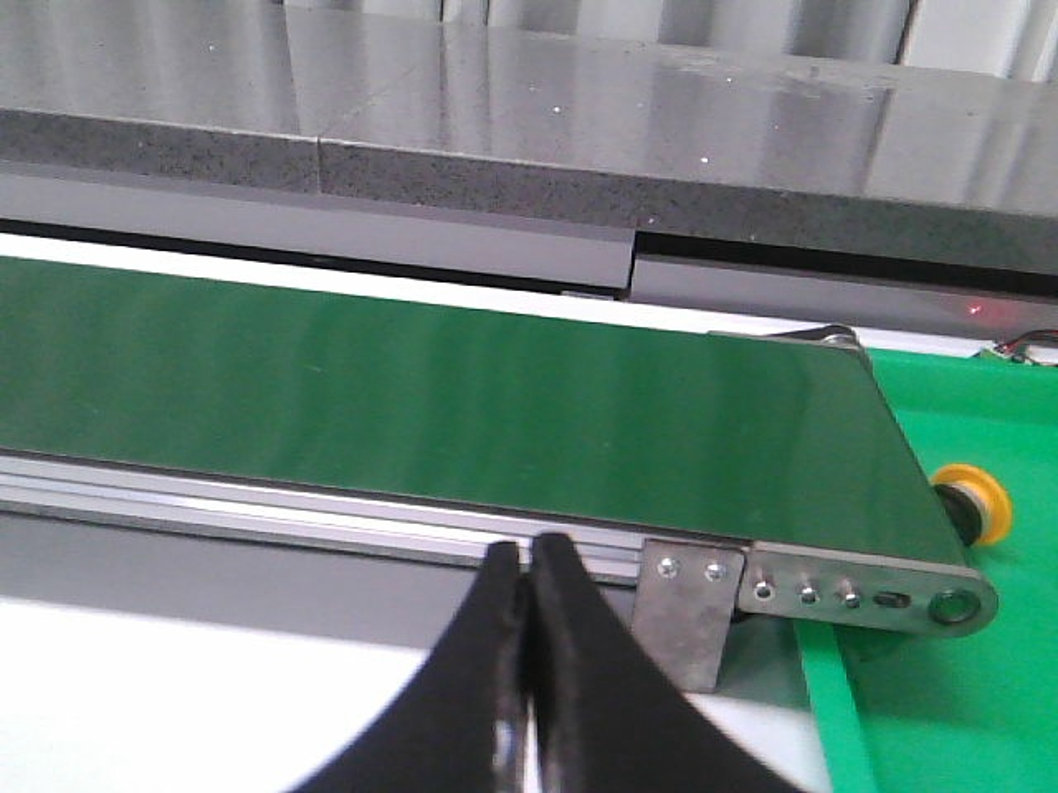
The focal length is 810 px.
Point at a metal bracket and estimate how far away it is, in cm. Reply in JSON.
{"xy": [686, 603], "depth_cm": 28.2}
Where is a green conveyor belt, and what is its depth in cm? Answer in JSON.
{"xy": [415, 389], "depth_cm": 33.6}
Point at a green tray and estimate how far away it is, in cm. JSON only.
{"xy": [926, 712], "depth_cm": 29.8}
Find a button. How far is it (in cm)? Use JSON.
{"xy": [971, 504], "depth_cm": 35.8}
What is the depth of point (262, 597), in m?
0.323
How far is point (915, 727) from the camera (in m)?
0.293
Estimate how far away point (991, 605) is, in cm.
26.8
